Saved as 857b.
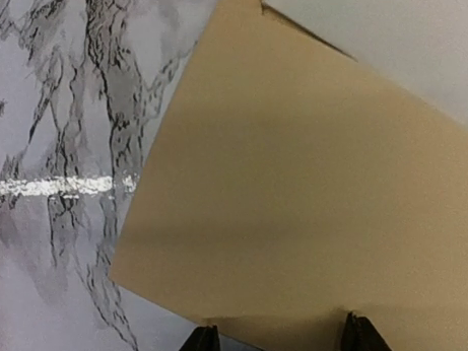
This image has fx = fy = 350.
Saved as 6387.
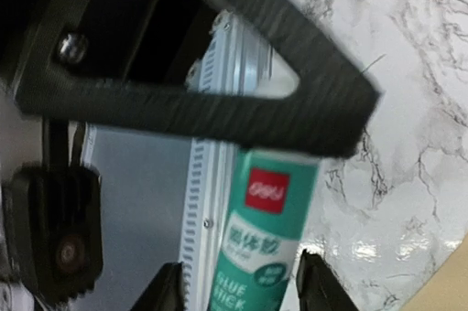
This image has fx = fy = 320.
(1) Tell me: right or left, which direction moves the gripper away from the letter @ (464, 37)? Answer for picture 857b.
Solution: left
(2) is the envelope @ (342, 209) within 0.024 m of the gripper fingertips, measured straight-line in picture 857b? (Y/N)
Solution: N
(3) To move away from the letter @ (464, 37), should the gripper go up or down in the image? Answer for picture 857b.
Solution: down
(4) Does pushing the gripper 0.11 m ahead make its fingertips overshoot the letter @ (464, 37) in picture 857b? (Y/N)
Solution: Y
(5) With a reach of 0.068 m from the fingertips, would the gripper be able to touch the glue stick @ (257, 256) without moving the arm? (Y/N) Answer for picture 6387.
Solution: Y
